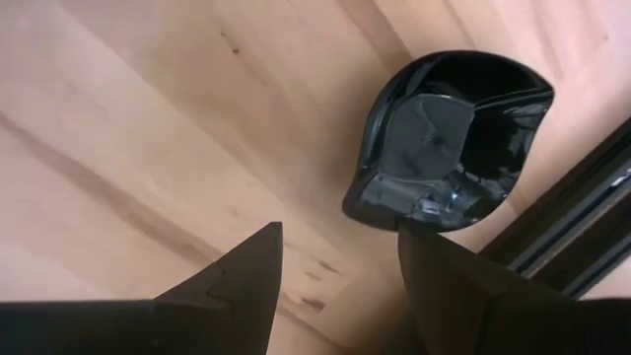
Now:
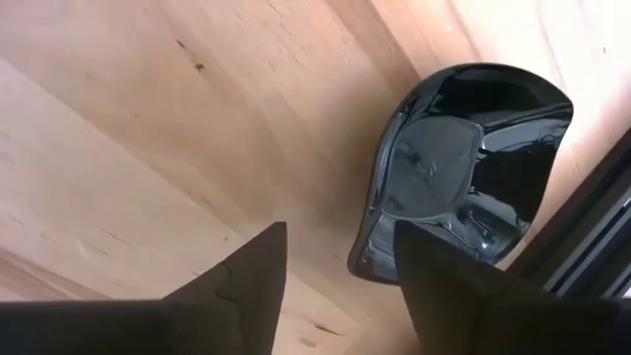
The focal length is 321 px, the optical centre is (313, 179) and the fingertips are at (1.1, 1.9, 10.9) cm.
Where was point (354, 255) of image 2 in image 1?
[346, 201]
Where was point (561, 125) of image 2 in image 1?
[542, 108]
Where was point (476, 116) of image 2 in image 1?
[466, 96]
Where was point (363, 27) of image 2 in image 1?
[366, 21]
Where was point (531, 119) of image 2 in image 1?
[516, 101]
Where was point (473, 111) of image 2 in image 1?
[463, 92]
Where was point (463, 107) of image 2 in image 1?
[453, 88]
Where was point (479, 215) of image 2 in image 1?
[465, 183]
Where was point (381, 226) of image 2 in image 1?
[375, 181]
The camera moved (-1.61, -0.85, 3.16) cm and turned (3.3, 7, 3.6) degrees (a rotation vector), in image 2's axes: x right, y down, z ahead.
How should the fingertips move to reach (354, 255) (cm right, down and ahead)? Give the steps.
Match in image 1: (346, 201)
Lens distortion: small
Corrected for the turn = (346, 201) rotated by (-3.3, -7, -3.6) degrees = (309, 219)
Disparity in x = 309 − 354 = -45 px
Pixels from centre = 309 − 313 = -4 px
Depth = (focal length × move right − pixels from centre × move ahead) / disparity = (321 × (-1.61) − (-4) × 3.16) / (-45) = (-516.81 − (-12.64)) / (-45) = -504.17 / (-45) = 11.2 cm
Right of the camera = (x − centre x) × depth / focal length = (354 − 313) × 11.2 / 321 = 1.4 cm
Down from the camera = (y − centre y) × depth / focal length = (255 − 179) × 11.2 / 321 = 2.7 cm
Offset = (right, down, depth) − fingertips = (1.4, 2.7, 11.2) − (1.1, 1.9, 10.9) = (0.3, 0.8, 0.3) cm
Is that point where the fingertips would close? yes
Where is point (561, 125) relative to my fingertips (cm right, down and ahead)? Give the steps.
Match in image 1: (542, 108)
Lens distortion: small
Corrected for the turn = (542, 108) rotated by (-3.3, -7, -3.6) degrees = (481, 120)
Disparity in x = 481 − 561 = -80 px
Pixels from centre = 481 − 313 = 168 px
Depth = (focal length × move right − pixels from centre × move ahead) / disparity = (321 × (-1.61) − 168 × 3.16) / (-80) = (-516.81 − 530.88) / (-80) = -1047.69 / (-80) = 13.1 cm
Right of the camera ≈ 10.3 cm
Down from the camera ≈ -2.2 cm
Offset = (right, down, depth) − fingertips = (10.3, -2.2, 13.1) − (1.1, 1.9, 10.9) = (9.2, -4.1, 2.2) cm
Is that point where the fingertips would close? no
